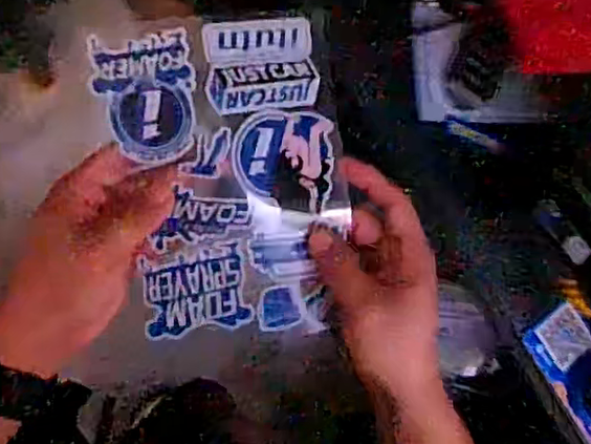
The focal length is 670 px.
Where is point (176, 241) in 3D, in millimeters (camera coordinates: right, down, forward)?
(-74, 12, 416)

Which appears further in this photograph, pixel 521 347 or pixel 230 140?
pixel 521 347

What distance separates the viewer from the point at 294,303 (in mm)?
434

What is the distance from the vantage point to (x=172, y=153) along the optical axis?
0.40 m

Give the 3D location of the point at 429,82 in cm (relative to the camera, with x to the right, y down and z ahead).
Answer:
(15.7, -16.4, 77.9)

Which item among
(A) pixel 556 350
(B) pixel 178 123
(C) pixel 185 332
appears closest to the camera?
(B) pixel 178 123

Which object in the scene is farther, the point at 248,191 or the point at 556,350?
the point at 556,350

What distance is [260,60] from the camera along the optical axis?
0.40 metres

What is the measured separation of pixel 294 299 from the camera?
0.43 metres

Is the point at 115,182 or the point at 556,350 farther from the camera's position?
the point at 556,350

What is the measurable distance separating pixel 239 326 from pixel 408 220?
130 millimetres

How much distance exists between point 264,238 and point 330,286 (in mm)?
54

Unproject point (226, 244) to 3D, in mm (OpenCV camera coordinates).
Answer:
(-43, 14, 420)

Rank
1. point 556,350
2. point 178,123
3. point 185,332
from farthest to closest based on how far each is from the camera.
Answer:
point 556,350 → point 185,332 → point 178,123

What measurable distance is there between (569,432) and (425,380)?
466 millimetres

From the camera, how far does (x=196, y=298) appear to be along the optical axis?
0.43 meters

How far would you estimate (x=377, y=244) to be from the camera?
431mm

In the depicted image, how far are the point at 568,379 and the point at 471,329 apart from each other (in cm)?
13.1

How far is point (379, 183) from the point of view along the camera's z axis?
42.8 centimetres

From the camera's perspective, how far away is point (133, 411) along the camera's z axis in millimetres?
427

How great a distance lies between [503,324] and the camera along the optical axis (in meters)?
0.82

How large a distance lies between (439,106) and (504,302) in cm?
25.6

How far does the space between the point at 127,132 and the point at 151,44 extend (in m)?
0.05
